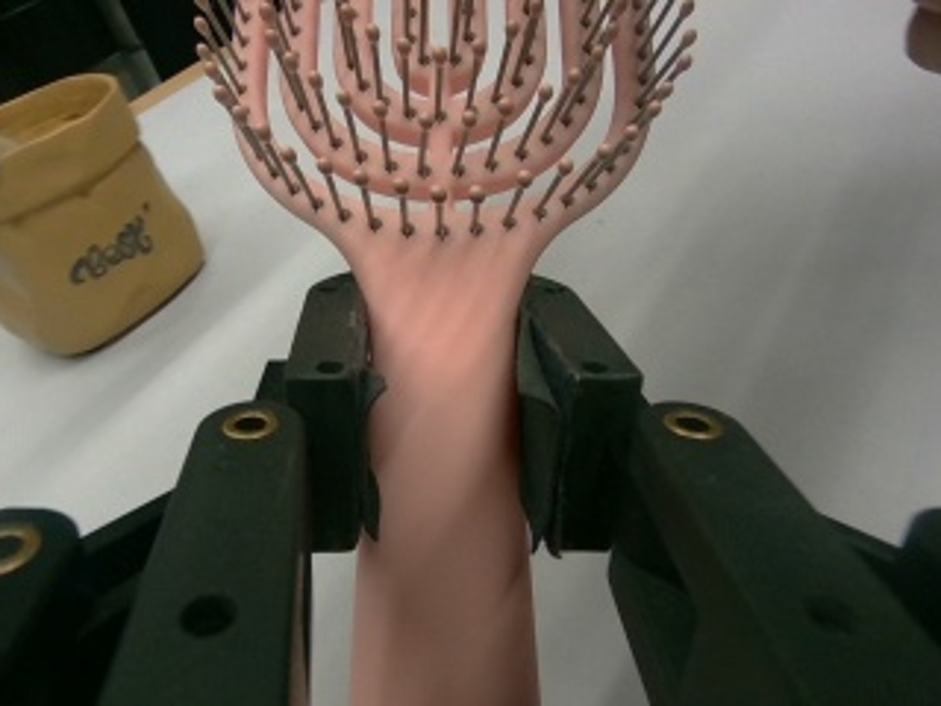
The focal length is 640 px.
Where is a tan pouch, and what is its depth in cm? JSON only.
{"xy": [74, 227], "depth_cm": 22.0}
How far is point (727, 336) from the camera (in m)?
0.180
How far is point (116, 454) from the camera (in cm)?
20.6
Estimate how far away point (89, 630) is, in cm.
6.2
